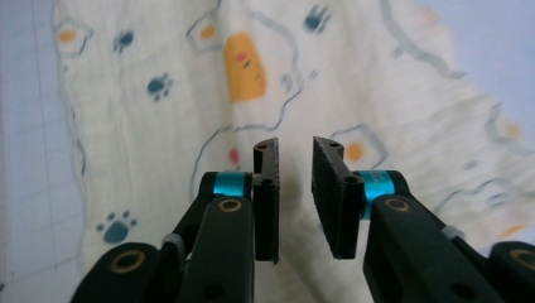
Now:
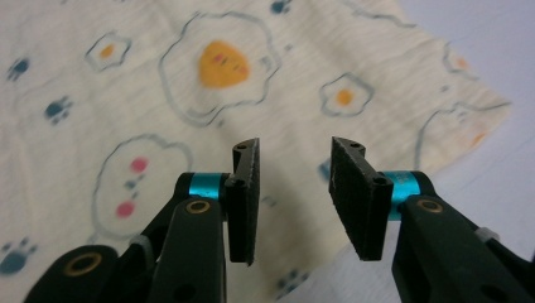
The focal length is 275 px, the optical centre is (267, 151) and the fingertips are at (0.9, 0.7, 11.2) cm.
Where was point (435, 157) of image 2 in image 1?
out of view
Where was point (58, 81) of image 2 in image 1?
[160, 57]
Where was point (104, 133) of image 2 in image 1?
[203, 116]
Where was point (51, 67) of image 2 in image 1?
[153, 42]
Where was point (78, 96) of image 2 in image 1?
[179, 75]
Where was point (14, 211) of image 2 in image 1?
[117, 183]
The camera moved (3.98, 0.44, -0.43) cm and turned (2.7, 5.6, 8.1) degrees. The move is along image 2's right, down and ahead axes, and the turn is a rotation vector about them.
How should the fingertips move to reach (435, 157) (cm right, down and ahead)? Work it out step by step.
In image 1: out of view, so can't triangulate
Depth ≈ 14.7 cm
Right of the camera = (x - centre x) × depth / focal length = (435 - 267) × 14.7 / 275 = 9.0 cm
Down from the camera = (y - centre y) × depth / focal length = (157 - 151) × 14.7 / 275 = 0.3 cm
Offset = (right, down, depth) - fingertips = (9.0, 0.3, 14.7) - (0.9, 0.7, 11.2) = (8.1, -0.4, 3.5) cm
Is that point where the fingertips would close? no
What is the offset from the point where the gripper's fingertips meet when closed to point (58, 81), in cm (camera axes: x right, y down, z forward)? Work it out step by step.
In image 1: (160, 57)
Lens distortion: small
With the camera's turn undone = (160, 57) rotated by (-2.7, -5.6, -8.1) degrees = (118, 86)
Disparity in x = 118 - 58 = 60 px
Pixels from centre = 118 - 267 = -149 px
Depth = (focal length × move right - pixels from centre × move ahead) / disparity = (275 × 3.98 - (-149) × (-0.43)) / 60 = (1094.5 - 64.07) / 60 = 1030.43 / 60 = 17.2 cm
Right of the camera = (x - centre x) × depth / focal length = (58 - 267) × 17.2 / 275 = -13.1 cm
Down from the camera = (y - centre y) × depth / focal length = (81 - 151) × 17.2 / 275 = -4.4 cm
Offset = (right, down, depth) - fingertips = (-13.1, -4.4, 17.2) - (0.9, 0.7, 11.2) = (-14.0, -5.1, 6.0) cm
Is that point where the fingertips would close? no
